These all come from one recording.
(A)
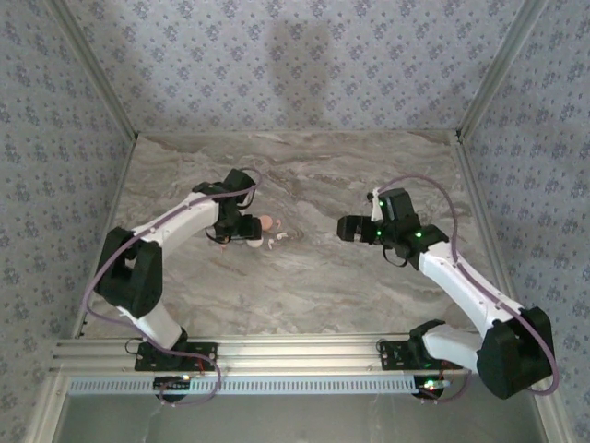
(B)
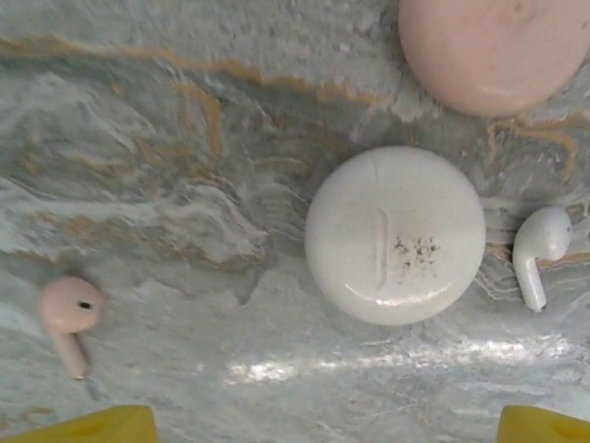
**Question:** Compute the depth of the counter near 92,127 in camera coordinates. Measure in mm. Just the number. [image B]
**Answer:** 136

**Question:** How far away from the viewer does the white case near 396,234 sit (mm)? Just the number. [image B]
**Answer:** 130

